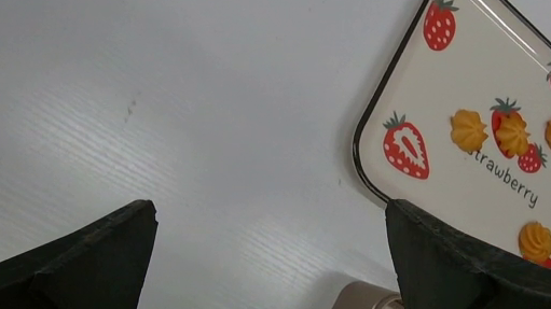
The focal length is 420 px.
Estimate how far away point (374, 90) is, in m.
0.39
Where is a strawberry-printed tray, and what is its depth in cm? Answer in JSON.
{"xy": [536, 187], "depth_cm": 45.1}
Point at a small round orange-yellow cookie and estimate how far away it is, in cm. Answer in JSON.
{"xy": [469, 135], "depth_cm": 41.9}
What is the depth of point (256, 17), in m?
0.36
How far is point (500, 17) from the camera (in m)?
0.45
